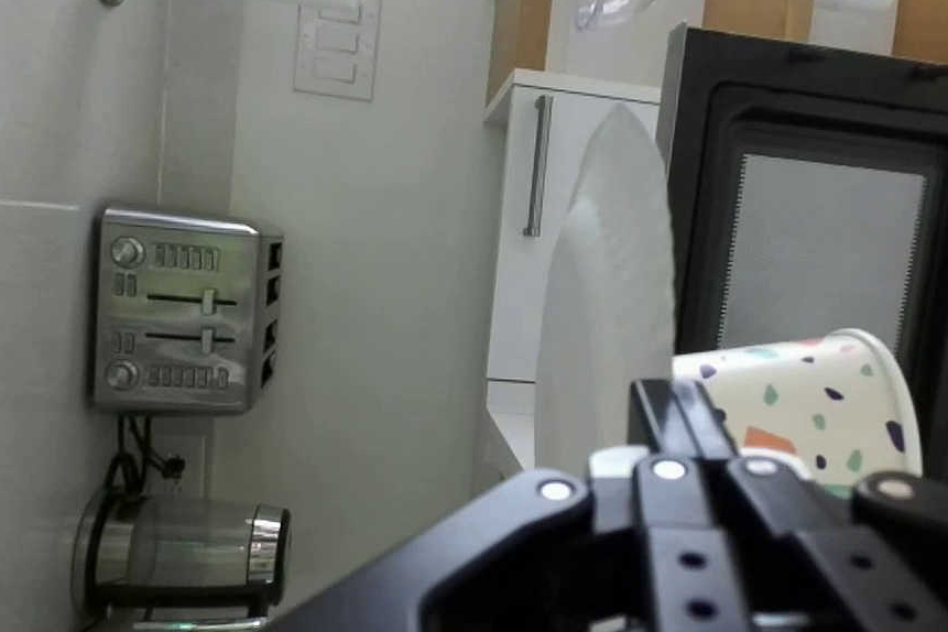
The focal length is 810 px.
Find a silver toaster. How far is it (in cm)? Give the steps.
Pixel: (192, 264)
Opposite edges: (180, 413), (192, 215)
Size in pixels = sqrt((192 - 180)^2 + (413 - 215)^2) = 198 px
Real size: about 24.2 cm
Distance = focal length * real size / size in pixels = 810 * 24.2 / 198 = 99.0 cm
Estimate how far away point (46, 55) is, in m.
0.804
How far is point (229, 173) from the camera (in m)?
1.248
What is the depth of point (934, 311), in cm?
58.8
